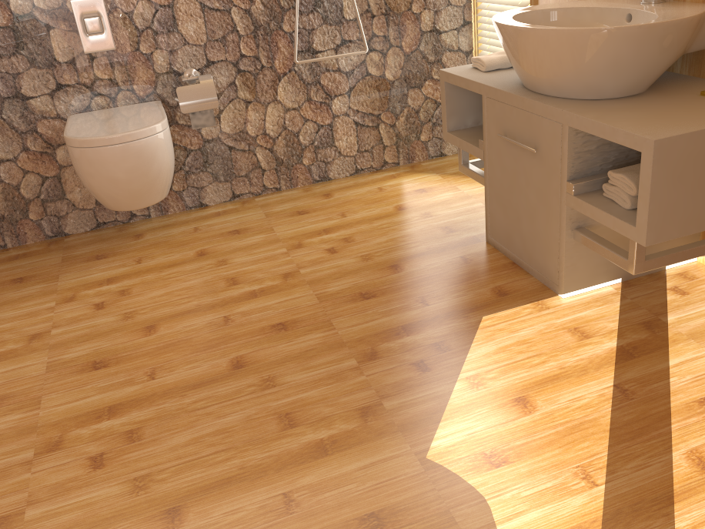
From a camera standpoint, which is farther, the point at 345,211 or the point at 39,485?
the point at 345,211

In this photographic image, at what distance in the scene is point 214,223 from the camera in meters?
2.92

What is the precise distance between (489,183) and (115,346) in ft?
4.35

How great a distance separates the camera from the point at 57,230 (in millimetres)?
2927

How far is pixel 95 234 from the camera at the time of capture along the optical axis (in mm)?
2957

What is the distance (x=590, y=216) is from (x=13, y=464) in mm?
1579

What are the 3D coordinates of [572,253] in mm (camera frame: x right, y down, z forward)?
(646, -32, 1996)

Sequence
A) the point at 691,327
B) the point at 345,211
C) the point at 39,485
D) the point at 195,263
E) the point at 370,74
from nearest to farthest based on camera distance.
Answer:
the point at 39,485 < the point at 691,327 < the point at 195,263 < the point at 345,211 < the point at 370,74

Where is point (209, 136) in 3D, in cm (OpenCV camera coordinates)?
(-62, -56, 297)

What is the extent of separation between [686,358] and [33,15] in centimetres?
252

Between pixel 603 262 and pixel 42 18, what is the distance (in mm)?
2217

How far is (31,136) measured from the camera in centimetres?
275

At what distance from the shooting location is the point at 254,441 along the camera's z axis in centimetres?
162

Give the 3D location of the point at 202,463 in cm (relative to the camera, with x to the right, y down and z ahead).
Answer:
(-35, 46, 158)

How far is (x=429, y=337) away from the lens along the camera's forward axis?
194 cm

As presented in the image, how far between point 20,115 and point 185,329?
1.25 m

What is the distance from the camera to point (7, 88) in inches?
105

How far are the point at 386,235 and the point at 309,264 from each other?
347mm

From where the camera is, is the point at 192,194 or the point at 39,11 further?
the point at 192,194

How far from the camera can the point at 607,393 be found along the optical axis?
1.64 metres

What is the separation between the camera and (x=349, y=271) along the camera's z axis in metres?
2.37

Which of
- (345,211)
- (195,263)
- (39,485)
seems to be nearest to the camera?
(39,485)

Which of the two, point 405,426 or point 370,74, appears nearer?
point 405,426
